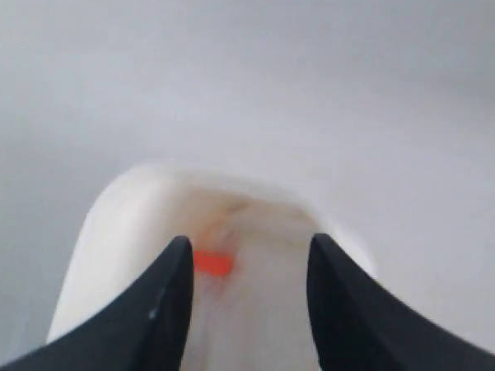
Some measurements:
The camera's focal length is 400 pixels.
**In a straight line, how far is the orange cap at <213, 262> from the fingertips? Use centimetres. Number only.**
24.3

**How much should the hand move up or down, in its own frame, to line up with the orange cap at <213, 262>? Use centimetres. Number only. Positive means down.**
13.8

